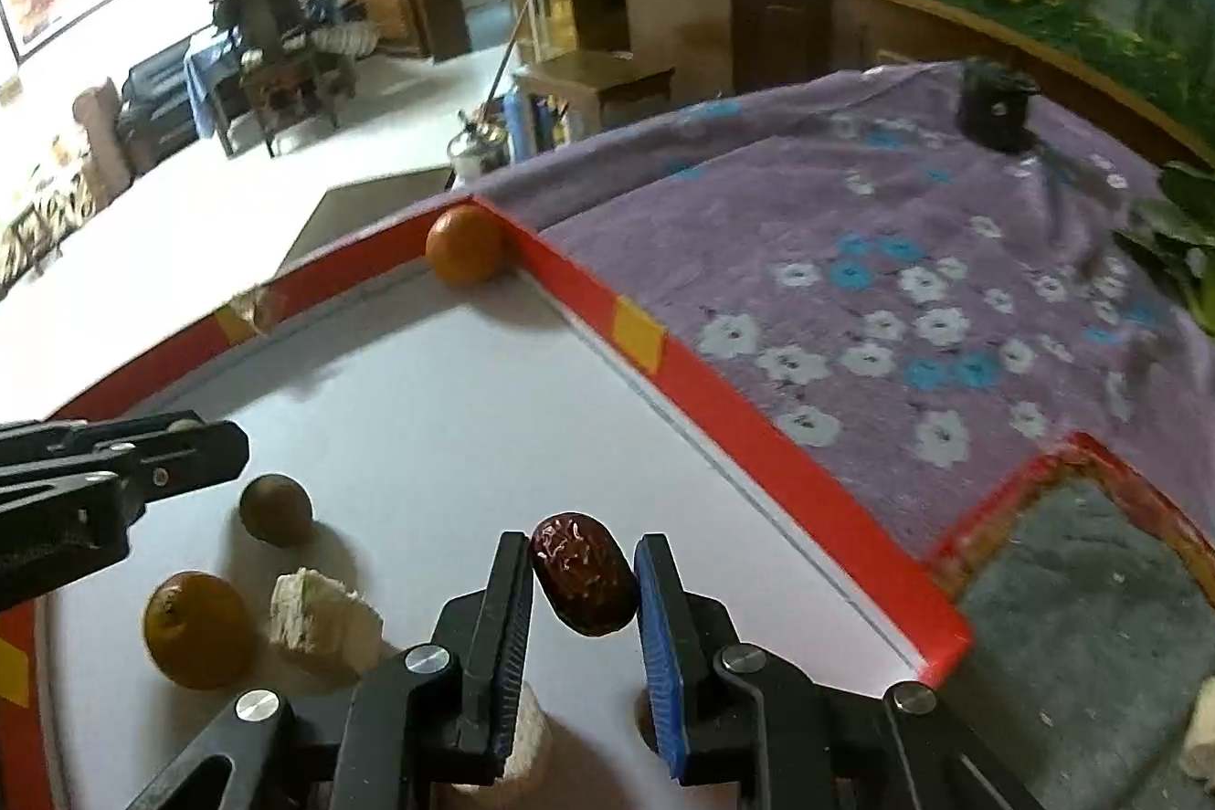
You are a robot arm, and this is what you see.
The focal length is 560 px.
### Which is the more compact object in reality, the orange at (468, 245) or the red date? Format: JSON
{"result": "red date"}

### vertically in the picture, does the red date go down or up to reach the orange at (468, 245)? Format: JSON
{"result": "up"}

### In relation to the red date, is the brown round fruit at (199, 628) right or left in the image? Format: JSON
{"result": "left"}

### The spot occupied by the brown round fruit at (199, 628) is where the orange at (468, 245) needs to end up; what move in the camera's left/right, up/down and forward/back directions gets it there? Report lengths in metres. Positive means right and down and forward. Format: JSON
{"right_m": -0.051, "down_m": 0.125, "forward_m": -0.113}

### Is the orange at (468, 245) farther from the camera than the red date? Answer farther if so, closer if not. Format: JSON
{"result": "farther"}

